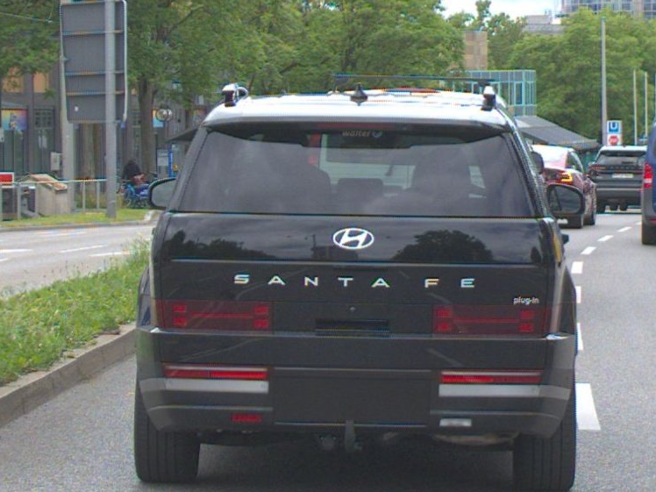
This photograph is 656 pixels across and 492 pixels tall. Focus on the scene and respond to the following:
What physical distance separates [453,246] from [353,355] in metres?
0.57

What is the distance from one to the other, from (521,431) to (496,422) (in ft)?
0.35

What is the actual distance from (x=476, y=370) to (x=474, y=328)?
172mm

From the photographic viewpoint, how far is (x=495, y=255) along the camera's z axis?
11667 mm

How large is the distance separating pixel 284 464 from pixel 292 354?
3.18 feet

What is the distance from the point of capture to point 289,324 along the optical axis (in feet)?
38.4

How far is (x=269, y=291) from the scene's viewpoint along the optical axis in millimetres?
11662

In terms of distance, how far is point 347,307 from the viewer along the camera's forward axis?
11.7m

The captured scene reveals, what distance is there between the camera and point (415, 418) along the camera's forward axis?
11711mm

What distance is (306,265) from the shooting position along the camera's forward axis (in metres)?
11.6

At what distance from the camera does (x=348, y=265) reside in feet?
38.0

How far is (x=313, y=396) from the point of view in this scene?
11739mm

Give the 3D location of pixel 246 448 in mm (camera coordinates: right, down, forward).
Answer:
(-319, 782, 11700)

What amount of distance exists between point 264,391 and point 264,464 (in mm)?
926

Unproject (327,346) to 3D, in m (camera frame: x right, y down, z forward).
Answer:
(0.00, 0.39, 11.63)

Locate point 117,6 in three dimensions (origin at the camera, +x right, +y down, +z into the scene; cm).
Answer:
(-526, -594, 7491)

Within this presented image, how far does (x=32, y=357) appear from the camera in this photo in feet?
56.2

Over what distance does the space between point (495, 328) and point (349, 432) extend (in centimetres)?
70
